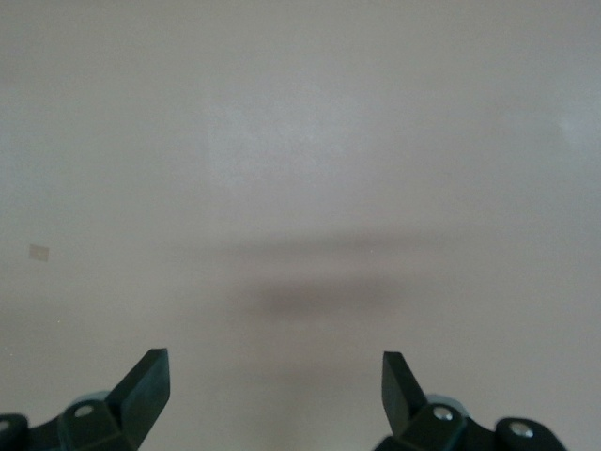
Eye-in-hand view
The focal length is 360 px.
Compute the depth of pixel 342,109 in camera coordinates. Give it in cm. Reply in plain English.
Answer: The z-distance from the camera to pixel 342,109 is 55 centimeters.
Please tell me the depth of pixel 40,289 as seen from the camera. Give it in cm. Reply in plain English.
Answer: The range from the camera to pixel 40,289 is 58 centimeters.
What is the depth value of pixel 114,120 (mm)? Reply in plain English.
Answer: The range from the camera to pixel 114,120 is 552 millimeters.
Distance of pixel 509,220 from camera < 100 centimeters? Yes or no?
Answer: Yes.
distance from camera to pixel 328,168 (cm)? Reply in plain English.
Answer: The estimated depth of pixel 328,168 from the camera is 56 centimeters.
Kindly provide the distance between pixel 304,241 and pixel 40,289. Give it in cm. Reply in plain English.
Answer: distance from pixel 304,241 to pixel 40,289 is roughly 43 centimeters
